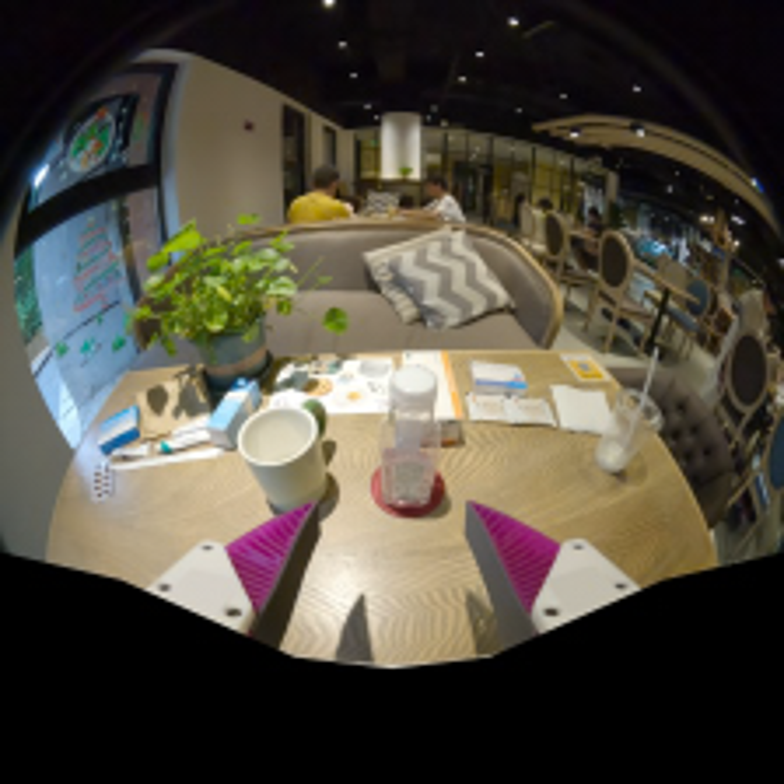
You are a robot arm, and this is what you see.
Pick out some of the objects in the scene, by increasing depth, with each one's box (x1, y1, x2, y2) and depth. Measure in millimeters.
1. clear plastic bottle: [382, 368, 441, 508], 262 mm
2. glass with straw: [595, 350, 665, 472], 306 mm
3. white cup: [238, 410, 326, 511], 339 mm
4. potted green plant: [130, 214, 346, 388], 379 mm
5. blue and white box: [206, 378, 262, 448], 400 mm
6. white napkin: [553, 385, 609, 434], 458 mm
7. yellow card: [560, 354, 609, 382], 569 mm
8. gray sofa: [136, 220, 564, 368], 1072 mm
9. gray chevron pillow: [388, 231, 514, 329], 1129 mm
10. wooden chair: [584, 231, 654, 354], 1669 mm
11. wooden chair: [542, 214, 598, 298], 2215 mm
12. potted green plant: [609, 200, 626, 231], 3896 mm

